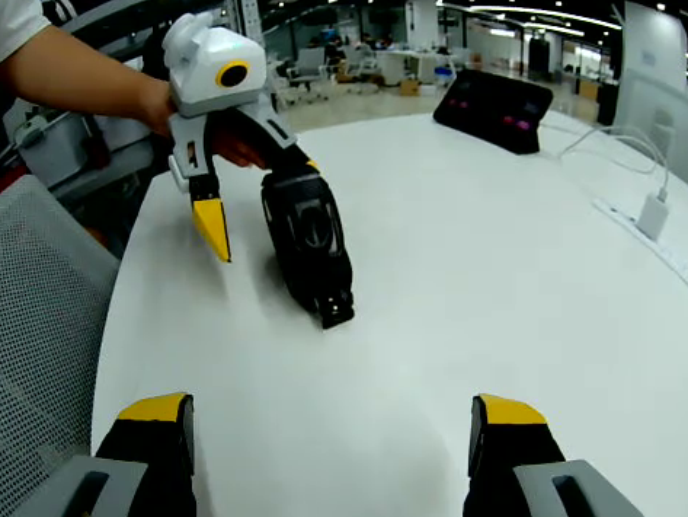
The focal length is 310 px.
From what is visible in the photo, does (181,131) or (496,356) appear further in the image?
(181,131)

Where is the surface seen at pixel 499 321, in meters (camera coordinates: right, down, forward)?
(0.113, 0.046, 0.200)

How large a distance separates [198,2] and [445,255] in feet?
4.613

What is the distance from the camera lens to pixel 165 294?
24.6cm

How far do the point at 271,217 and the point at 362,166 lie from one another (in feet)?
0.780

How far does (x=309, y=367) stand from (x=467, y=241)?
184 millimetres

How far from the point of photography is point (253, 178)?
1.386ft

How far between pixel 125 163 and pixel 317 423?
46.57 inches

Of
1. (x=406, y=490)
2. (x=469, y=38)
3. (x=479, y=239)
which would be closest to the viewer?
(x=406, y=490)

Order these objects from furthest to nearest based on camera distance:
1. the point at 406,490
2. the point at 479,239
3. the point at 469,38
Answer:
the point at 469,38, the point at 479,239, the point at 406,490

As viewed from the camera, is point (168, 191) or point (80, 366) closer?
point (80, 366)

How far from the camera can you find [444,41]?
4349 mm

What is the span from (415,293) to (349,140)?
367 millimetres

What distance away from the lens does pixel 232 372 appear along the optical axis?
18.6cm

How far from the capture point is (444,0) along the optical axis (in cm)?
395.5

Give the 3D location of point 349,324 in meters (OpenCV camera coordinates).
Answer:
(0.004, 0.046, 0.214)

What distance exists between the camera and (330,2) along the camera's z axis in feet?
13.644

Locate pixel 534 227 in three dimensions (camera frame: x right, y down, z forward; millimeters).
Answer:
(201, -30, 279)

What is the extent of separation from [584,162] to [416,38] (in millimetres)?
5557

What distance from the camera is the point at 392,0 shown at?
419.4 centimetres

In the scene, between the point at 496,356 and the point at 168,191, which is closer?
the point at 496,356

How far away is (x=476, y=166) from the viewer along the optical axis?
0.397 metres

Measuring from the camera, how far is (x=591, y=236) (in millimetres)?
259
